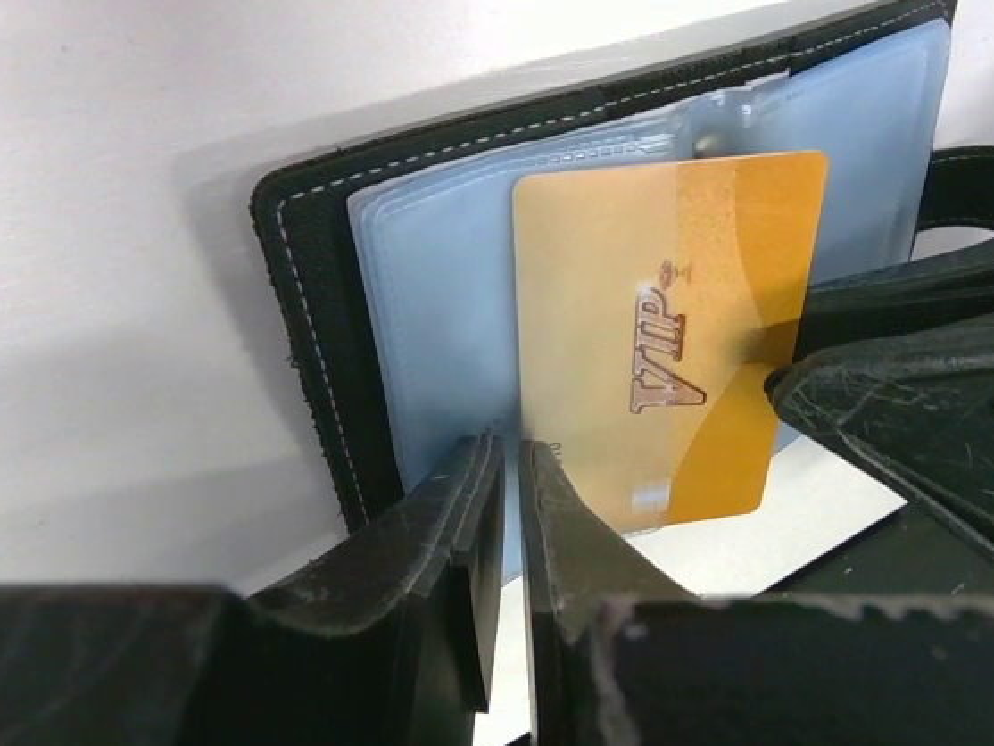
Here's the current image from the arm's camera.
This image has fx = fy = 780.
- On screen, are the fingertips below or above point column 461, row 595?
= above
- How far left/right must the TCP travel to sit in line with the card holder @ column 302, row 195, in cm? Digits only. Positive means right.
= -2.9
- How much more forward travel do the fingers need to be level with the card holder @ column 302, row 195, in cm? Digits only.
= 0.9
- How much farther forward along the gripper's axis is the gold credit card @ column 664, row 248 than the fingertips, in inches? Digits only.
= 0.9
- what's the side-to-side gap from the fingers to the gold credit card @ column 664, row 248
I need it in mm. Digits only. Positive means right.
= +28
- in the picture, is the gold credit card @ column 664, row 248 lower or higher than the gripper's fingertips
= higher
